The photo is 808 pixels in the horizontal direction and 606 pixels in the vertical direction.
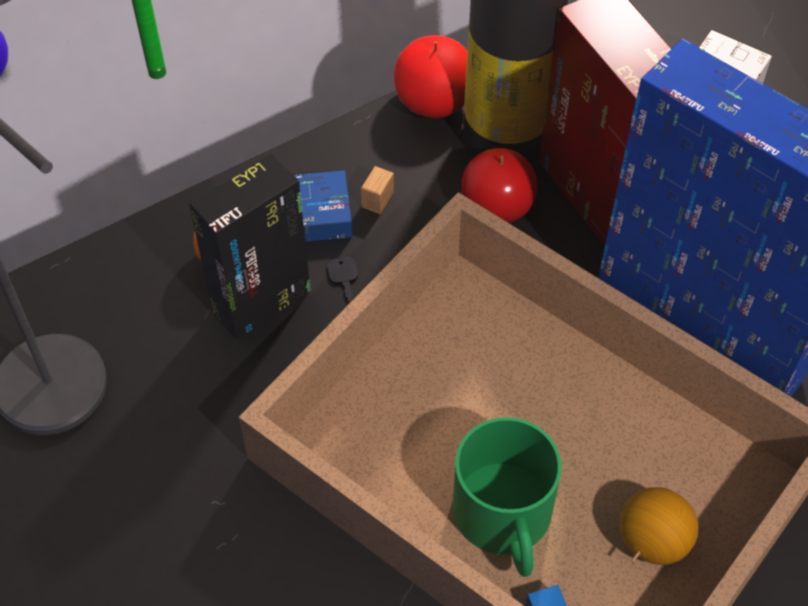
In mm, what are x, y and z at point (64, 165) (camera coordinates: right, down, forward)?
(-370, -150, 1475)

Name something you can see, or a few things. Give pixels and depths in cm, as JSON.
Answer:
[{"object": "mug", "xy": [506, 480], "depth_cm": 116.0}, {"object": "block", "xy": [377, 189], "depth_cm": 130.2}]

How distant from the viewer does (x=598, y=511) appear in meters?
1.149

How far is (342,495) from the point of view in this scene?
1.082m

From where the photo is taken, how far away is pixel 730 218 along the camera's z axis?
104.8 cm

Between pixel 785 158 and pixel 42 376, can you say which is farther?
pixel 42 376

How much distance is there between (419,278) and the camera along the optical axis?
124.5cm

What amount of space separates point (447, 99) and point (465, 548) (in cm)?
46.0

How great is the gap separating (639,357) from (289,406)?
316 millimetres

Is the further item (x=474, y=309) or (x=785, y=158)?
(x=474, y=309)

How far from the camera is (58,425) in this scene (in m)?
1.184

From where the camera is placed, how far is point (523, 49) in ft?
3.988

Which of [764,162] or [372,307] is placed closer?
[764,162]

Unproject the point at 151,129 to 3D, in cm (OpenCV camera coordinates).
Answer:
(-28.1, -19.4, 151.0)

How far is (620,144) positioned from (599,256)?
0.147m

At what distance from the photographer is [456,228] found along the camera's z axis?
125.3 cm

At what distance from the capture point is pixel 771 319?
109.7 cm

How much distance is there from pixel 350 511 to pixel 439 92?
45.5 centimetres
